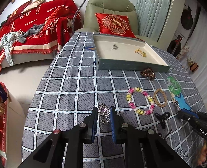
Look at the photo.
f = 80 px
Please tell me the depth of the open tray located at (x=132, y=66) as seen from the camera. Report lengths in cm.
22.5
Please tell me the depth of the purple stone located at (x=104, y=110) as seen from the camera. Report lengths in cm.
13.3
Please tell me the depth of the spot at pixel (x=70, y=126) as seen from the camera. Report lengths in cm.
12.3
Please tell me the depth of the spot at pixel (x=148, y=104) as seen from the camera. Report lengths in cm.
17.0
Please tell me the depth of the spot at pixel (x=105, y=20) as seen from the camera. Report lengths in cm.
73.4
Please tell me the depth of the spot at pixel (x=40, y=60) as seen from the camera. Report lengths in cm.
102.7
